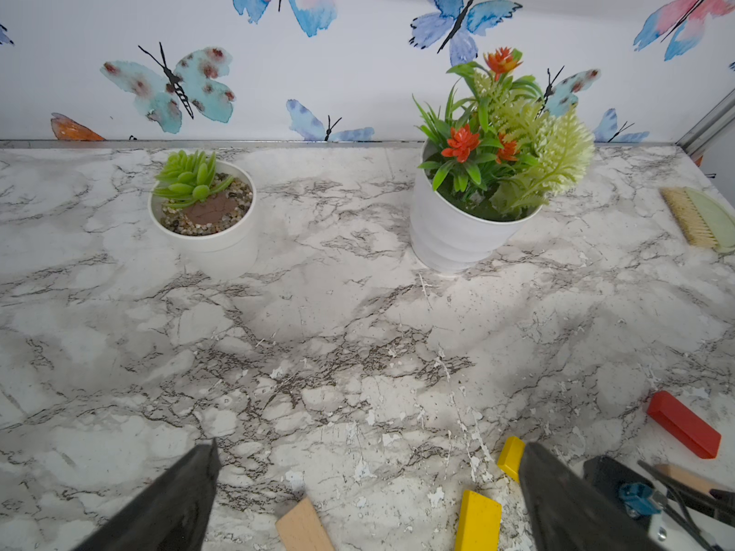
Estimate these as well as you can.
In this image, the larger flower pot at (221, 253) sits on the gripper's left.
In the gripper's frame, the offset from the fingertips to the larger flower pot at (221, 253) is 0.136 m to the left, 0.025 m down and 0.215 m forward.
